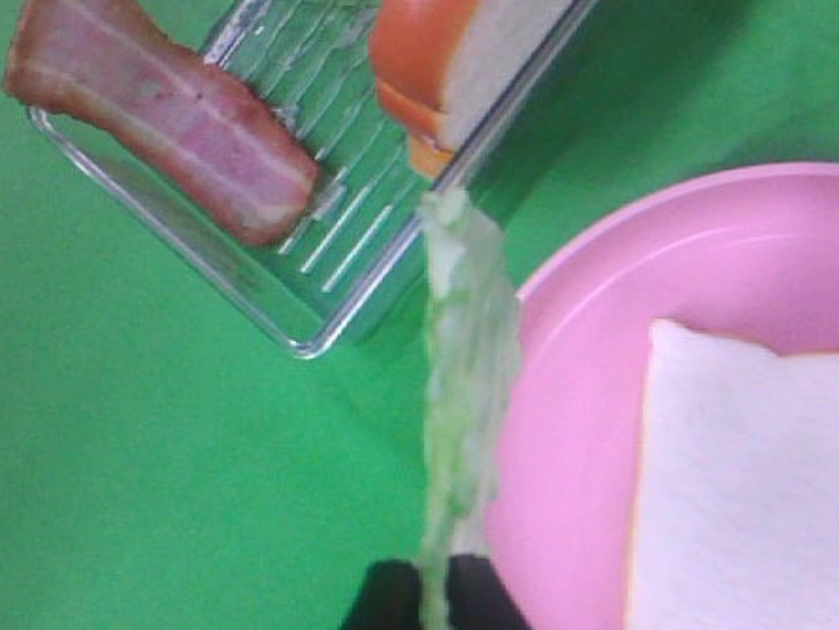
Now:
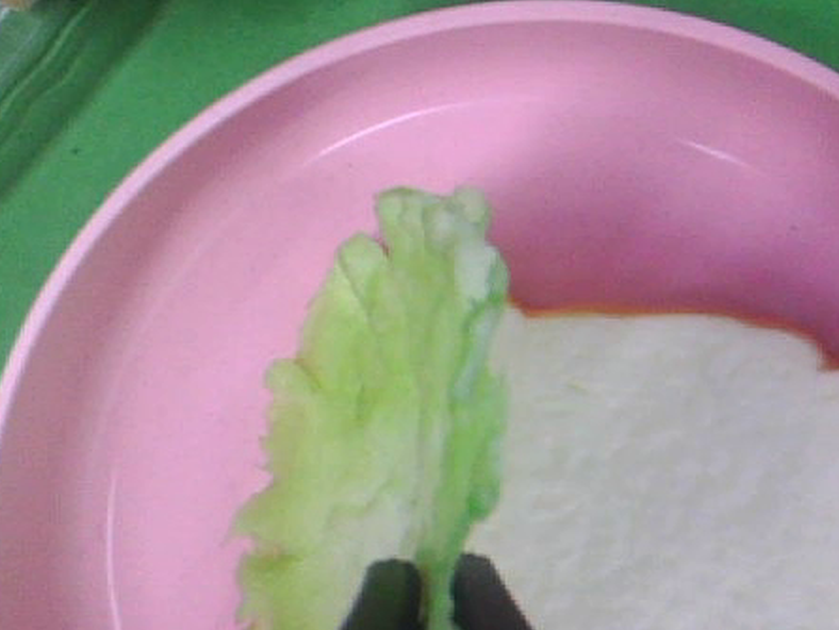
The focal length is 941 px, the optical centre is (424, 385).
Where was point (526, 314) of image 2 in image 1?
[779, 355]
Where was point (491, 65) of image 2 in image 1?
[745, 203]
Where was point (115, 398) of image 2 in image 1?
[505, 425]
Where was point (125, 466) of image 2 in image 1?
[509, 469]
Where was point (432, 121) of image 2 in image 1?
[707, 241]
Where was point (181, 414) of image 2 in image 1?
[545, 435]
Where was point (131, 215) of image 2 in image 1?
[523, 307]
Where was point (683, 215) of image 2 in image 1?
out of view
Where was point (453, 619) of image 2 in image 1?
on the gripper
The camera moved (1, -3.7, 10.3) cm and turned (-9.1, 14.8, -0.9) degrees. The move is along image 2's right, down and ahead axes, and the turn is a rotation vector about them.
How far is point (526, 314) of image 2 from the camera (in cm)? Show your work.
Match in image 1: (779, 355)
Lens distortion: small
With the camera's turn undone = (779, 355) rotated by (9.1, -14.8, 0.9) degrees = (525, 212)
Parallax in y = 212 - 314 = -102 px
Pixels from centre = 212 - 385 = -173 px
Depth = (focal length * move down - pixels from centre * move ahead) / parallax = (941 * (-3.7) - (-173) * 10.3) / (-102) = (-3481.7 - (-1781.9)) / (-102) = -1699.8 / (-102) = 16.7 cm
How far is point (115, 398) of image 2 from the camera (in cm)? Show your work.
Match in image 1: (505, 425)
Lens distortion: small
With the camera's turn undone = (505, 425) rotated by (9.1, -14.8, 0.9) degrees = (260, 273)
Parallax in x = 260 - 115 = 145 px
Pixels from centre = 260 - 424 = -164 px
Depth = (focal length * move right - pixels from centre * move ahead) / parallax = (941 * 1 - (-164) * 10.3) / 145 = (941 - (-1689.2)) / 145 = 2630.2 / 145 = 18.1 cm
